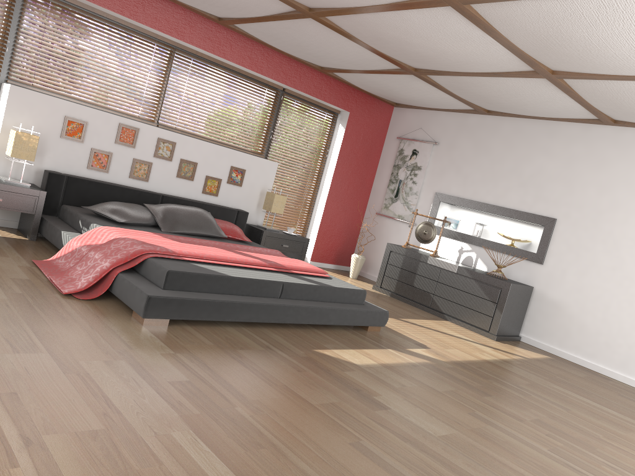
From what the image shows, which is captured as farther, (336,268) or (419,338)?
(336,268)

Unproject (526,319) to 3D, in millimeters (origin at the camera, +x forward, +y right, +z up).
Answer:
(5965, 2263, -885)

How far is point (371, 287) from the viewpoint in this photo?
6961mm

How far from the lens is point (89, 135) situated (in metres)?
5.06

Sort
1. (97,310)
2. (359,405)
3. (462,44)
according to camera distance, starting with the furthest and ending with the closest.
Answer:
1. (462,44)
2. (97,310)
3. (359,405)

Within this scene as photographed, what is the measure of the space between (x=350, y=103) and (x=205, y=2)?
9.26ft

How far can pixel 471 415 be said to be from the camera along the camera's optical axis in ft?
10.3

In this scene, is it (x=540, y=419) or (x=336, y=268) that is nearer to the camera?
(x=540, y=419)

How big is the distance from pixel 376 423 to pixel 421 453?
28cm

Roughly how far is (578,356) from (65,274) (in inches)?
188

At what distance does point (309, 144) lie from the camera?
23.4 feet

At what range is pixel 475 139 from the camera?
264 inches

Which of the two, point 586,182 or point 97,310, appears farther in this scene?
point 586,182

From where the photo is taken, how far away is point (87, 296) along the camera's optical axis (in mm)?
3378

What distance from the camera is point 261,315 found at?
146 inches

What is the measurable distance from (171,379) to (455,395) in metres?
1.80

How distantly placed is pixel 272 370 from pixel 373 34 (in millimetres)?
2887

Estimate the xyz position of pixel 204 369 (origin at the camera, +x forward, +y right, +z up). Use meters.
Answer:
(2.76, -0.57, -0.66)

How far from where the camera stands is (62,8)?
4.92 metres

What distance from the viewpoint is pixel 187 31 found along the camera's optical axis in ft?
18.2

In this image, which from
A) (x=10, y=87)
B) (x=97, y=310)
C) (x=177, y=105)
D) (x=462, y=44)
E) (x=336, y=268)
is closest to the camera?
(x=97, y=310)

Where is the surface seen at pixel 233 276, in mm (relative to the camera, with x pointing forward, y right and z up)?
(3688, -564, -256)

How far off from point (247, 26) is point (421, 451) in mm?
4350
